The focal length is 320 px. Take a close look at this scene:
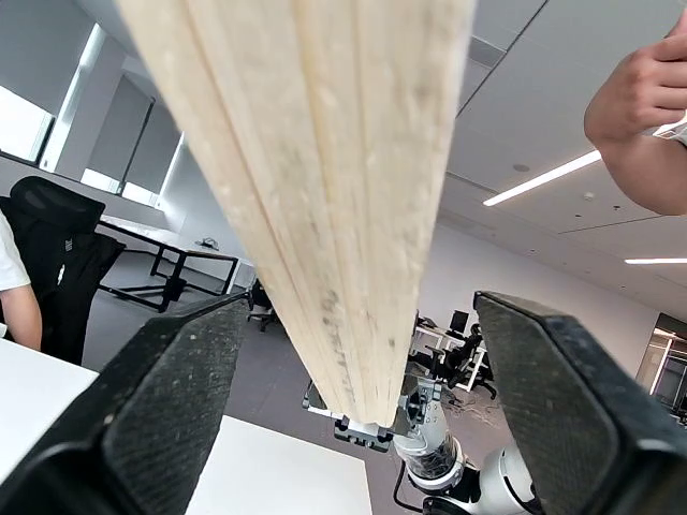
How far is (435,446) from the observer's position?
13.94 inches

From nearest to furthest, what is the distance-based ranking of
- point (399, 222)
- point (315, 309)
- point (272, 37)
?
point (272, 37) → point (399, 222) → point (315, 309)

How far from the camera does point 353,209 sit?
6.5cm

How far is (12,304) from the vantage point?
83.6cm

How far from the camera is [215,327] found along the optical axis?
79 mm

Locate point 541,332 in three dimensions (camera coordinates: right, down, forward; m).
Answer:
(0.038, 0.011, 0.066)

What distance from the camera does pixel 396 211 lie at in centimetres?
6.5

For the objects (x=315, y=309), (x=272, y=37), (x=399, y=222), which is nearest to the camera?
(x=272, y=37)

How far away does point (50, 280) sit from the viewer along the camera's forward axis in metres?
0.96

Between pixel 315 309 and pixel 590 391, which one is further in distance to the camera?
pixel 315 309

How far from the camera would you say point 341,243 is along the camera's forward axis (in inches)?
2.85

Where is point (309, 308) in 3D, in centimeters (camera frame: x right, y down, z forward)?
(-1.3, 0.9, 9.6)

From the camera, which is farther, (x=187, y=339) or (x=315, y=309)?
(x=315, y=309)

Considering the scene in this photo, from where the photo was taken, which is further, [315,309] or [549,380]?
[315,309]

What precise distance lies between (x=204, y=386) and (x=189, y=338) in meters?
0.01

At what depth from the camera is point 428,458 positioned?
357 mm

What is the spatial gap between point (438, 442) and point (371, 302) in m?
0.33

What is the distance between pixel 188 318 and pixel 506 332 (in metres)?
0.08

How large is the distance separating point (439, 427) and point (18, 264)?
43.80 inches

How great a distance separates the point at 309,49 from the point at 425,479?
1.381ft

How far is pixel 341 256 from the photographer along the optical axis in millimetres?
76

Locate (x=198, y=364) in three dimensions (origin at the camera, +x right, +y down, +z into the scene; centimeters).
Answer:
(-3.4, 1.9, 7.1)

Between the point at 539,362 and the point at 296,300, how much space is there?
62mm
